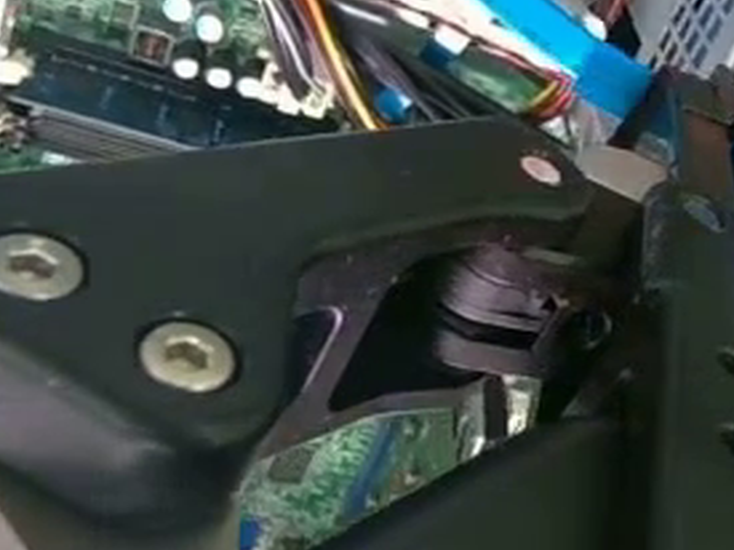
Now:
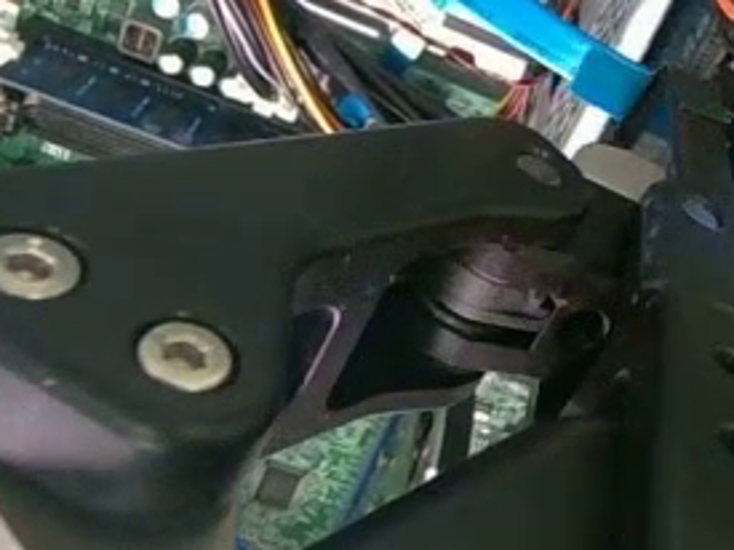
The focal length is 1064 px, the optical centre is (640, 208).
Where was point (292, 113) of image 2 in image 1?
[320, 111]
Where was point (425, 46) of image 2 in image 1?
[472, 45]
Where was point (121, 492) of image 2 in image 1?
on the gripper
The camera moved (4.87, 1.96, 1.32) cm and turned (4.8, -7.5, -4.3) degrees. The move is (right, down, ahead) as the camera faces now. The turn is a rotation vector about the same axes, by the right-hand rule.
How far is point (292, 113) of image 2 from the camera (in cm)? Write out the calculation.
Same point in image 1: (320, 111)
Lens distortion: small
Corrected for the turn = (320, 111) rotated by (-4.8, 7.5, 4.3) degrees = (473, 184)
Parallax in x = 473 − 292 = 181 px
Pixels from centre = 473 − 640 = -167 px
Depth = (focal length × move right − pixels from centre × move ahead) / parallax = (1064 × 4.87 − (-167) × 1.32) / 181 = (5181.68 − (-220.44)) / 181 = 5402.12 / 181 = 29.8 cm
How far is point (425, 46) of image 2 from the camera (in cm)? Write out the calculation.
Same point in image 1: (472, 45)
Lens distortion: small
Corrected for the turn = (472, 45) rotated by (-4.8, 7.5, 4.3) degrees = (623, 130)
Parallax in x = 623 − 425 = 198 px
Pixels from centre = 623 − 640 = -17 px
Depth = (focal length × move right − pixels from centre × move ahead) / parallax = (1064 × 4.87 − (-17) × 1.32) / 198 = (5181.68 − (-22.44)) / 198 = 5204.12 / 198 = 26.3 cm
